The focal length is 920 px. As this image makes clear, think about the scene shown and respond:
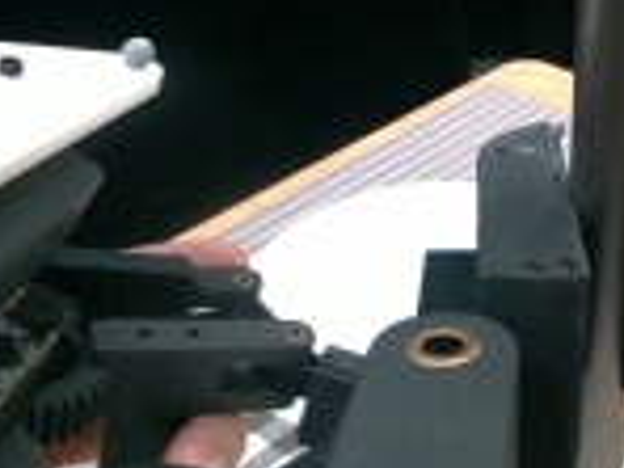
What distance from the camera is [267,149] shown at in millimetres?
1485

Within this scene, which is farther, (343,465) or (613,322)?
(613,322)

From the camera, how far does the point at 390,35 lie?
1.545m

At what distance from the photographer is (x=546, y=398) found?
0.079 meters

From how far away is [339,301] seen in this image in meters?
0.509

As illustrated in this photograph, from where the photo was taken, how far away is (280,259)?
0.530 meters

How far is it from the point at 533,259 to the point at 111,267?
0.157 m

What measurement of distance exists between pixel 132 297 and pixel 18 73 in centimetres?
6.0

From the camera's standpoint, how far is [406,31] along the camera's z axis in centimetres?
156.3

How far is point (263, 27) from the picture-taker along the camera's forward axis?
1.388m

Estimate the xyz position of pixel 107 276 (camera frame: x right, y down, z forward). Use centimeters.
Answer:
(-4.4, 0.9, 22.1)

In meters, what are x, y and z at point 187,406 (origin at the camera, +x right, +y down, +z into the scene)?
(-0.025, 0.037, 0.213)

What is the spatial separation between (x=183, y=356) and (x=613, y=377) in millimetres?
132

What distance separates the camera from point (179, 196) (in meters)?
1.427

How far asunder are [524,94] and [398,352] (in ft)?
2.067

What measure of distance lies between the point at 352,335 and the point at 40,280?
11.22 inches

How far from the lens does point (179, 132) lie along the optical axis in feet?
4.528

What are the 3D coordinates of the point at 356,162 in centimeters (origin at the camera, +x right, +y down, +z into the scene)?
(3.2, -4.9, 63.2)
